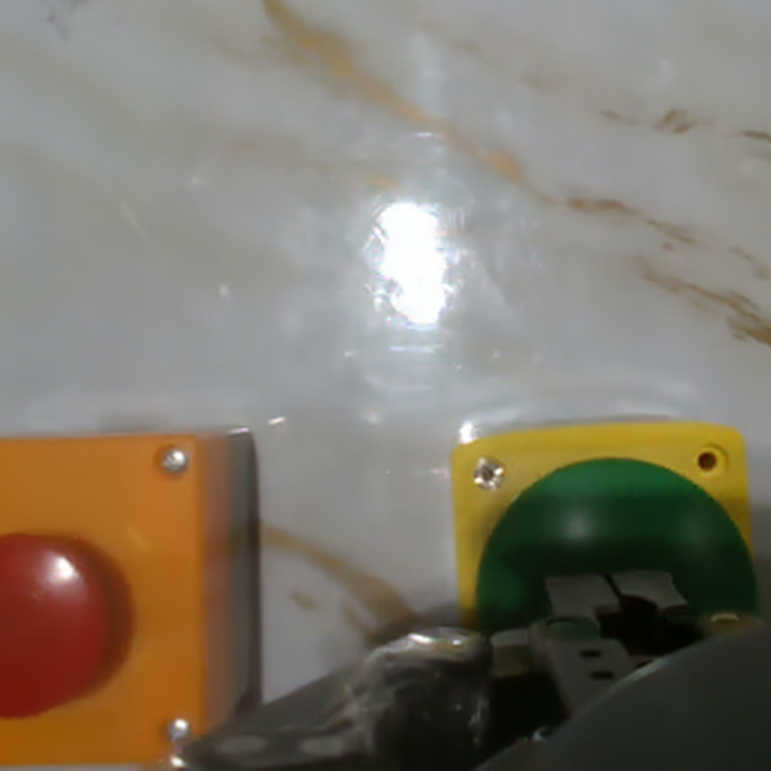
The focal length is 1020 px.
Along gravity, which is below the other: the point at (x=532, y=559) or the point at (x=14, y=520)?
The point at (x=14, y=520) is lower.

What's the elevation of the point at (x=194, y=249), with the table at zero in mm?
Its height is 0 millimeters.

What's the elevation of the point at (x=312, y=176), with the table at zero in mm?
Its height is 0 millimeters.

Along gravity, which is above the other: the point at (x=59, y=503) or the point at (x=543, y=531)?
It's the point at (x=543, y=531).

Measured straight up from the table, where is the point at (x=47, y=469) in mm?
Its height is 63 millimeters.

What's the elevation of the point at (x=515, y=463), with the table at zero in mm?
Its height is 69 millimeters.

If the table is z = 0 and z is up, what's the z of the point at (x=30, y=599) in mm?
Its height is 87 millimeters.

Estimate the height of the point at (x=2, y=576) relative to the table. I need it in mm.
It's 86 millimeters up.

